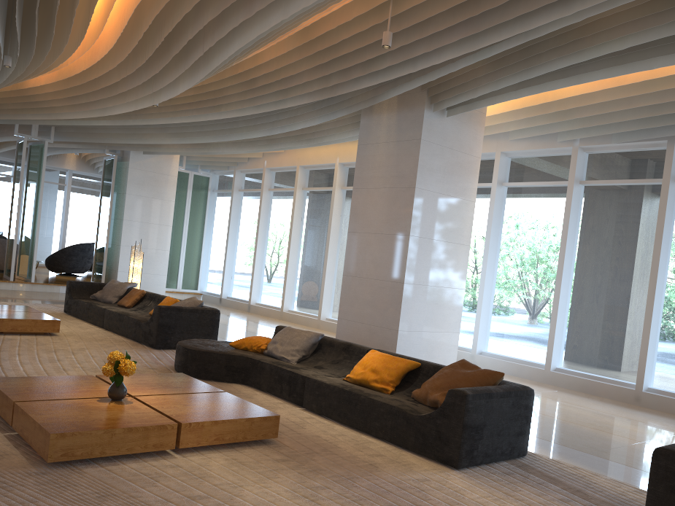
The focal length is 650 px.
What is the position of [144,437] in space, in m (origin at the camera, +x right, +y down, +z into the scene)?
(-1.23, 1.17, 4.10)

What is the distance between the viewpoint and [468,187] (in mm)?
9061

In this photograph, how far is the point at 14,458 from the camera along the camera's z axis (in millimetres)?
3892

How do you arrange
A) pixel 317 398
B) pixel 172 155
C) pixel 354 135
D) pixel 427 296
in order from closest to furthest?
pixel 317 398 < pixel 427 296 < pixel 354 135 < pixel 172 155

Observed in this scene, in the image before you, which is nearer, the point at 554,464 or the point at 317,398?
the point at 554,464

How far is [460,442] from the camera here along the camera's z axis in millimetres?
4528

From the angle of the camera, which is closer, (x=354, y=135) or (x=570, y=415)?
(x=570, y=415)

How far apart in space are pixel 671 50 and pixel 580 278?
13.9 feet

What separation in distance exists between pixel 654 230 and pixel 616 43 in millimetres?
3804

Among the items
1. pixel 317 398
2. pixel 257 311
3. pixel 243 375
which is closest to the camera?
pixel 317 398

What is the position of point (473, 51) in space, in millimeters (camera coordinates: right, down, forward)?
(1331, -1962, 6370)

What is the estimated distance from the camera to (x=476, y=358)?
1034 centimetres

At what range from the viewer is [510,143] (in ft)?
33.8

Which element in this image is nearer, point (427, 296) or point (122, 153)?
point (427, 296)

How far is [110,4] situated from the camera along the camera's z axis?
787cm

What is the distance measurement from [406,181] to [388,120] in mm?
960

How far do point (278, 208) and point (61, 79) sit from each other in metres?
5.72

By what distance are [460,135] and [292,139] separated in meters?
4.23

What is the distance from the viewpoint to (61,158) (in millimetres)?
21719

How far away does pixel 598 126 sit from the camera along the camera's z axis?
8933mm

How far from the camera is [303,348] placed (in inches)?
269

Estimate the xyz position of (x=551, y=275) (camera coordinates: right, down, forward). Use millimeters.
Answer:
(3247, 337, 9699)

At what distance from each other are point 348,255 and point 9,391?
211 inches
